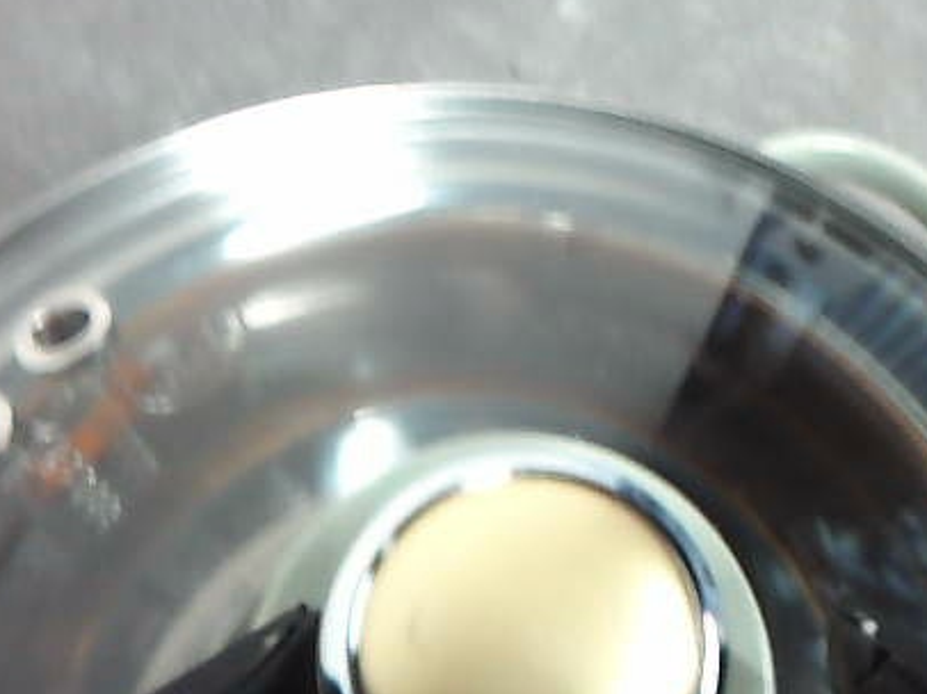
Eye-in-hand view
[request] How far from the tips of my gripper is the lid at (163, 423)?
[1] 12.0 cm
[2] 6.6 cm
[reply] 1
